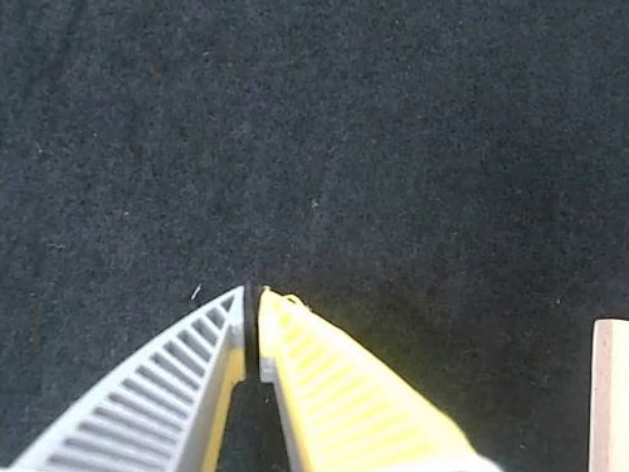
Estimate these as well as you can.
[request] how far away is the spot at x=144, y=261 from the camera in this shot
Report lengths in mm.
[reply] Maybe 153mm.
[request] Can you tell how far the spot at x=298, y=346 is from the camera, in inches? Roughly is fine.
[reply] 5in.
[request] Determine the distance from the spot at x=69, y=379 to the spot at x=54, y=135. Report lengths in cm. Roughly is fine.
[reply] Just about 7cm.
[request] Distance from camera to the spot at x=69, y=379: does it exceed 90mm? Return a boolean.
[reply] True
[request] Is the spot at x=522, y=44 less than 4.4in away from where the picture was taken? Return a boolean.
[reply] False
